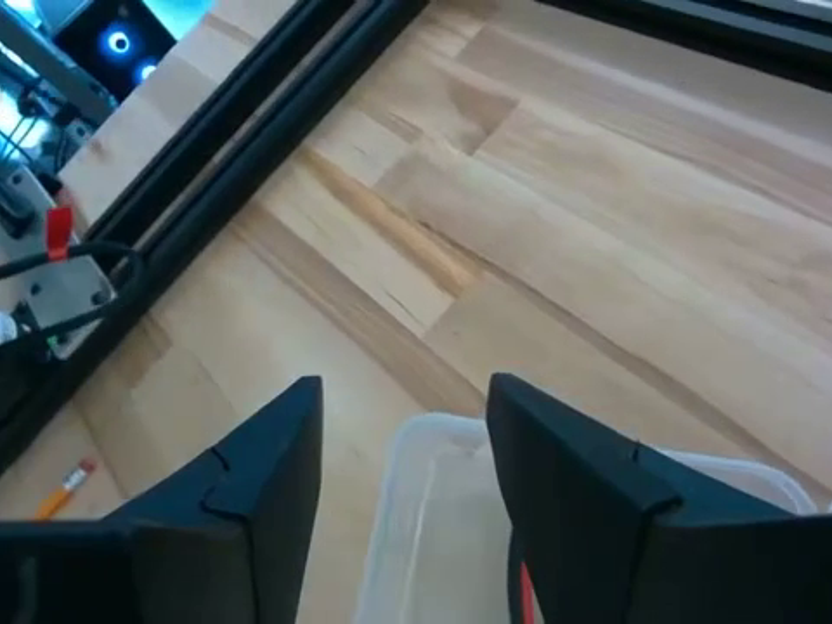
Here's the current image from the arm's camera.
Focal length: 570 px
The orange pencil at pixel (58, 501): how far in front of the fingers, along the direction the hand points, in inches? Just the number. 6.4
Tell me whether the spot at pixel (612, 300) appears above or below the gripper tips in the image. above
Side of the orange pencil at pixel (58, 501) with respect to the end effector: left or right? left
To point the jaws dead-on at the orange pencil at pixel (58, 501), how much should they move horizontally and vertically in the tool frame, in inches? 7.2 left and 6.1 down
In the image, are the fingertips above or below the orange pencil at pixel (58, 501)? above
